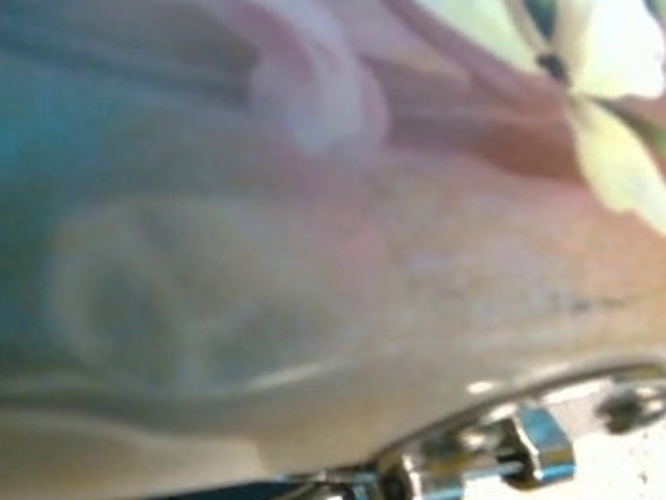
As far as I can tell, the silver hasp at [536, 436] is 65 millimeters from the camera.
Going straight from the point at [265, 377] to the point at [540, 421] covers 25 millimeters.
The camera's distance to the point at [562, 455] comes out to 65 millimeters.
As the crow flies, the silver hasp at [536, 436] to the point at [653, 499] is 121 millimeters.
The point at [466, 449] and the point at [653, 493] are 124 millimeters apart.
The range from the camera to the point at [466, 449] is 64 millimeters.
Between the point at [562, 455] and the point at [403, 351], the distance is 17 millimeters.
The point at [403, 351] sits 61 millimeters from the camera.
